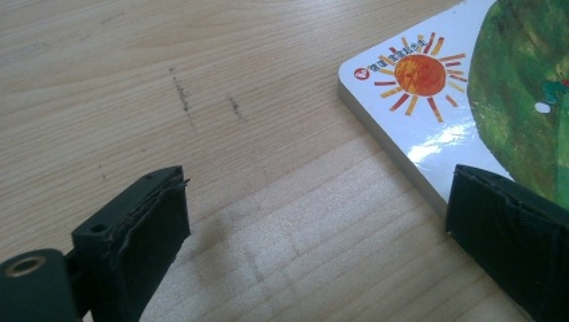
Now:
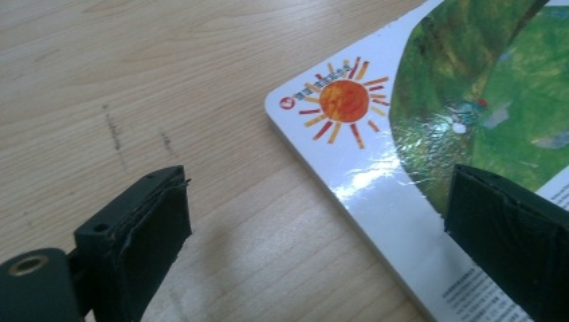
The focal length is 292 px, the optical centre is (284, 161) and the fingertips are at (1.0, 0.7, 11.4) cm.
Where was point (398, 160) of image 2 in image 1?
[478, 135]
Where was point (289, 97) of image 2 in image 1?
[363, 68]
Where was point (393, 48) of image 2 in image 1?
[470, 26]
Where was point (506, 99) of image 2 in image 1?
out of view
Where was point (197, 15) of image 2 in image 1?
out of view
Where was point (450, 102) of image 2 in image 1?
[532, 81]
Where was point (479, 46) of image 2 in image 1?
[563, 26]
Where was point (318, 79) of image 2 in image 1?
[392, 53]
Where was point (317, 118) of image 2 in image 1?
[393, 90]
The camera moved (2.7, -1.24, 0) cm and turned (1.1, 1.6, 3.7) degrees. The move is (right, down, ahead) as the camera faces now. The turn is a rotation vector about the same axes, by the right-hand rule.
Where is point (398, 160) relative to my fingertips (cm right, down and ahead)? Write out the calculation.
Match in image 1: (478, 135)
Lens distortion: small
Without the rotation = (478, 135) rotated by (-1.1, -1.6, -3.7) degrees = (464, 129)
Disparity in x = 464 - 398 = 66 px
Pixels from centre = 464 - 284 = 180 px
Depth = (focal length * move right - pixels from centre * move ahead) / disparity = (292 * 2.7 - 180 * 0) / 66 = (788.4 - 0) / 66 = 788.4 / 66 = 11.9 cm
Right of the camera = (x - centre x) * depth / focal length = (398 - 284) * 11.9 / 292 = 4.6 cm
Down from the camera = (y - centre y) * depth / focal length = (160 - 161) * 11.9 / 292 = 0.0 cm
From the fingertips = (right, down, depth) - fingertips = (4.6, 0.0, 11.9) - (1.0, 0.7, 11.4) = (3.6, -0.7, 0.5) cm
Would closing now pinch that exact spot? maybe
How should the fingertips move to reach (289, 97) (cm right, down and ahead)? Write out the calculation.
Match in image 1: (363, 68)
Lens distortion: small
Without the rotation = (363, 68) rotated by (-1.1, -1.6, -3.7) degrees = (348, 70)
Disparity in x = 348 - 289 = 59 px
Pixels from centre = 348 - 284 = 64 px
Depth = (focal length * move right - pixels from centre * move ahead) / disparity = (292 * 2.7 - 64 * 0) / 59 = (788.4 - 0) / 59 = 788.4 / 59 = 13.4 cm
Right of the camera = (x - centre x) * depth / focal length = (289 - 284) * 13.4 / 292 = 0.2 cm
Down from the camera = (y - centre y) * depth / focal length = (97 - 161) * 13.4 / 292 = -2.9 cm
From the fingertips = (right, down, depth) - fingertips = (0.2, -2.9, 13.4) - (1.0, 0.7, 11.4) = (-0.8, -3.6, 2.0) cm
Would closing now pinch that exact spot? no
